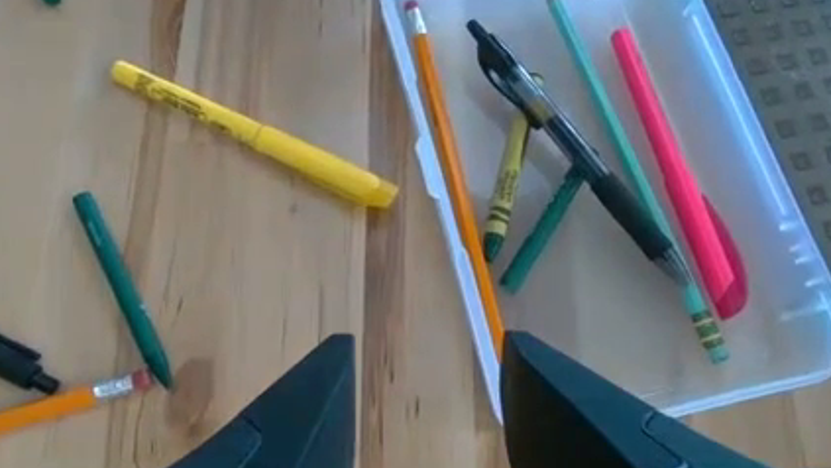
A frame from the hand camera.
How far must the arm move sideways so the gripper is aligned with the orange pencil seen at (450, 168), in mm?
Roughly 25 mm to the right.
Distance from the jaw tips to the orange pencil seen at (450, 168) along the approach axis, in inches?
Close to 6.8 in.
